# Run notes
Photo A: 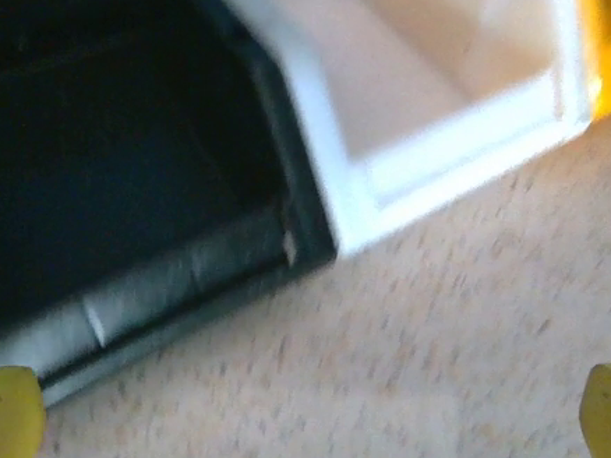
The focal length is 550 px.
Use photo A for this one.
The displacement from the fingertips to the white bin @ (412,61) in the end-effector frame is 5.4 cm to the right, 0.9 cm up and 21.1 cm forward.
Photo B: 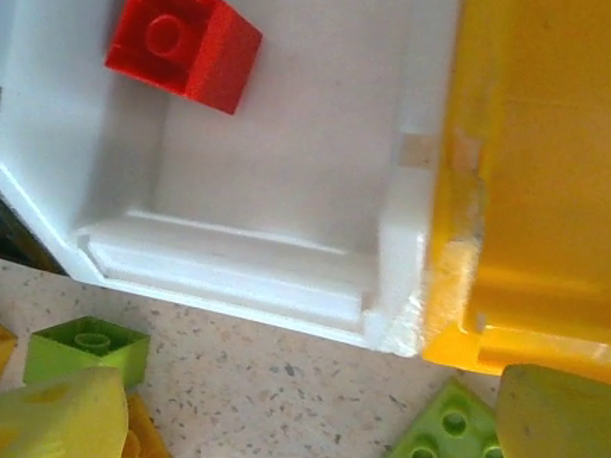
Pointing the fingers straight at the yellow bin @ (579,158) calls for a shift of 8.5 cm to the right and 0.6 cm up.
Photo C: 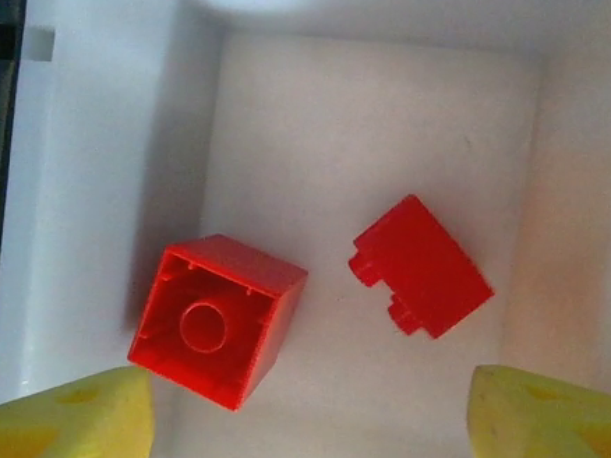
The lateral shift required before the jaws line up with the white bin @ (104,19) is 4.3 cm to the left.
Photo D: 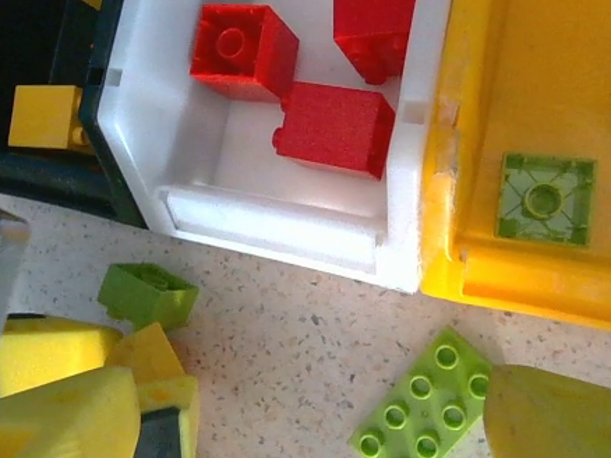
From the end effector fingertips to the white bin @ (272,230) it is 12.4 cm.
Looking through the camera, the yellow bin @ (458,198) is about 17.1 cm away.
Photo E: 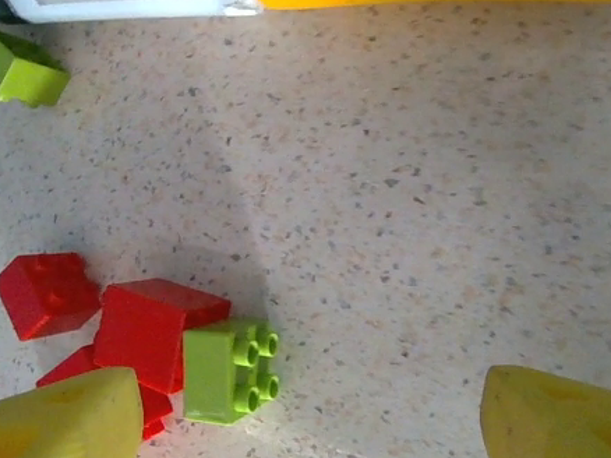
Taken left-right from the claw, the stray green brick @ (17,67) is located 13.0 cm to the left.
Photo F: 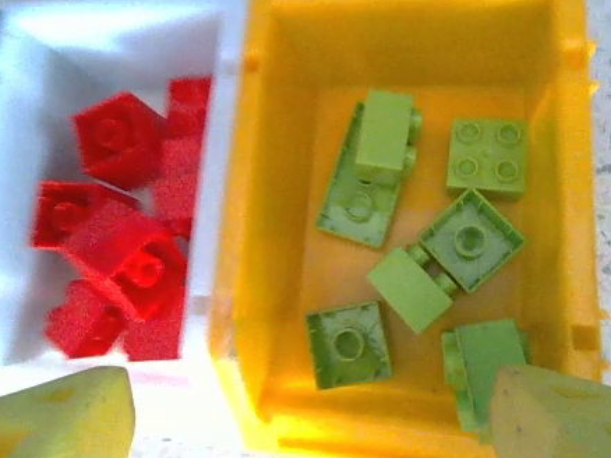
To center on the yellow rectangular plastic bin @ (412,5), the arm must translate right.
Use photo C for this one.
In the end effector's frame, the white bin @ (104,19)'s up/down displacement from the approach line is 5.4 cm up.
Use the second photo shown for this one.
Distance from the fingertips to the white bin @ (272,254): 7.4 cm.
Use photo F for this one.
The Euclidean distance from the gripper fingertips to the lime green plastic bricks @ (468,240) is 15.1 cm.
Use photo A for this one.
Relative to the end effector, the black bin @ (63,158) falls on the left.
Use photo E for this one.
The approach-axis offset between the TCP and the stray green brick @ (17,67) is 17.4 cm.
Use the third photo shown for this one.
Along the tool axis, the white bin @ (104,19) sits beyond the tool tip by 5.1 cm.
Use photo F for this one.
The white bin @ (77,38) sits 21.5 cm from the gripper's fingertips.
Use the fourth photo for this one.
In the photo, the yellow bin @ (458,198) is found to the right of the gripper.
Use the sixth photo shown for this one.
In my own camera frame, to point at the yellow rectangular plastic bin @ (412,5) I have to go up.
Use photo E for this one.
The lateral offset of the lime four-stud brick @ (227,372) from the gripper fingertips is 2.7 cm to the left.
